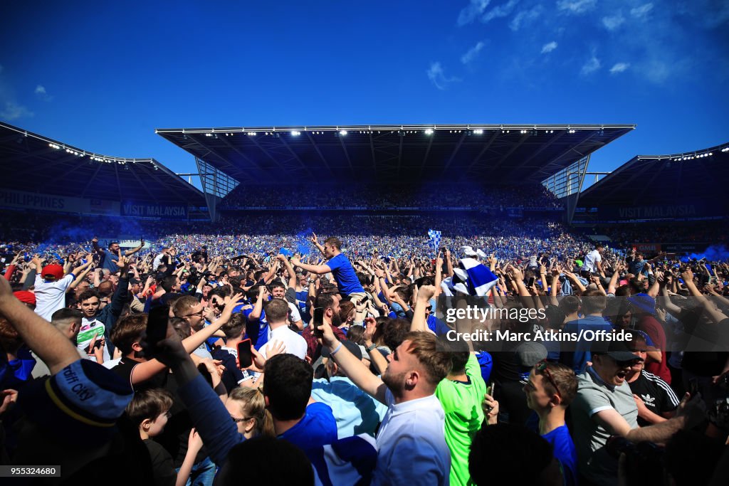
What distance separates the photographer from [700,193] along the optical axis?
33.9m

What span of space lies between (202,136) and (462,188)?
26.0 meters

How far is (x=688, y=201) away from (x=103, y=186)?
5900 cm

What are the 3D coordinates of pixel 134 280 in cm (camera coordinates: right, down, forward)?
(-521, 84, 789)

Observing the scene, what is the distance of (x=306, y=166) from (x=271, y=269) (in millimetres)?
27686

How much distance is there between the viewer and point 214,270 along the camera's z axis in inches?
389

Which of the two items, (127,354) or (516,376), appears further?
(516,376)

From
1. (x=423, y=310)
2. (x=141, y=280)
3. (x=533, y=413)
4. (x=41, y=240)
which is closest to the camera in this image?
(x=423, y=310)

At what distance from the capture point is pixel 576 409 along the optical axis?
2.45 metres

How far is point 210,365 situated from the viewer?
2.56 metres

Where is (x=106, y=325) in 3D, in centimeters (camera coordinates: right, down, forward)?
(-368, 118, 496)

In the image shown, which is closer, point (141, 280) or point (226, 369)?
point (226, 369)

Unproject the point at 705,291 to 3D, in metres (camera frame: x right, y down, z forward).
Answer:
(5.22, 0.74, 5.33)

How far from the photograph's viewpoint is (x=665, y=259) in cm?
1883

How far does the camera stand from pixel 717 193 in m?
33.1

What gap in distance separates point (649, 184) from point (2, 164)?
55812 millimetres

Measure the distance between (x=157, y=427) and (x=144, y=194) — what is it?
42060 millimetres

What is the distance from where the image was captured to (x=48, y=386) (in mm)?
1097

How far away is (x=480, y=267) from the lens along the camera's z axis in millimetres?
3637

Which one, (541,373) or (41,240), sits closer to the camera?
(541,373)

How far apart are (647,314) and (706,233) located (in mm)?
41099

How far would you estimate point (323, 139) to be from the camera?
2800 cm

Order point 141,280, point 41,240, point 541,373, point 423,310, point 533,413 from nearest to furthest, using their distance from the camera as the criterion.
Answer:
point 541,373, point 423,310, point 533,413, point 141,280, point 41,240
